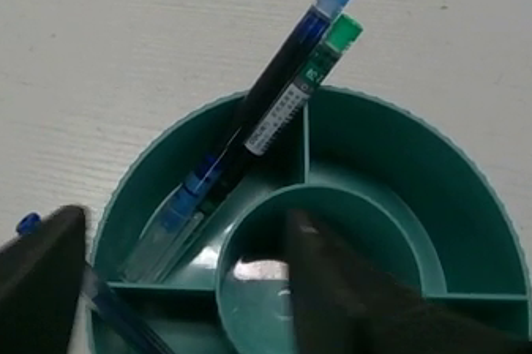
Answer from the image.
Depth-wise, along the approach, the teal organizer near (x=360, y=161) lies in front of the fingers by 3.6 inches.
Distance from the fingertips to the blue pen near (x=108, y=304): 2.8 inches.
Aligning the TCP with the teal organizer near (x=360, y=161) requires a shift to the right.
